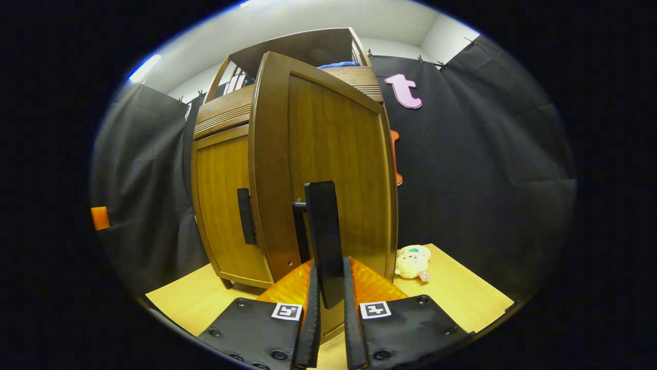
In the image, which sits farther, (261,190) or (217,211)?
(217,211)

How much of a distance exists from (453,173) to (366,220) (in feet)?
2.69

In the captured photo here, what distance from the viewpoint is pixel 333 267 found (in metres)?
0.12

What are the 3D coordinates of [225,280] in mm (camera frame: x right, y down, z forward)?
(-414, 411, 461)

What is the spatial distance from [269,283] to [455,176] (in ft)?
3.42

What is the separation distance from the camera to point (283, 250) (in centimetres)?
13.9

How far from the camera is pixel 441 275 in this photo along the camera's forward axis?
0.45 meters

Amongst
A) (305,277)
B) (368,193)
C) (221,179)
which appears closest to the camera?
(305,277)

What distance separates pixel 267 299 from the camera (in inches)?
2.87

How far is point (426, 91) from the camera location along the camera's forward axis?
74.2 cm

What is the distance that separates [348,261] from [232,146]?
411mm

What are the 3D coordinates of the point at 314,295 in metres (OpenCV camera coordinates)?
(-0.009, 0.074, 0.081)

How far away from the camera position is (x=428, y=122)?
2.485ft

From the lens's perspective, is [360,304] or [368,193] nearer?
[360,304]

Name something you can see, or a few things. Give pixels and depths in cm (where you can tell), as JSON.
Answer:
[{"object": "small plush toy", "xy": [412, 261], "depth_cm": 51.1}, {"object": "tabletop", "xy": [462, 293]}]

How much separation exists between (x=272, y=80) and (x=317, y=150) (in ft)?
0.35

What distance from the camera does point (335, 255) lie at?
0.13 metres

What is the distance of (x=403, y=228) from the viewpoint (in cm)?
82.4
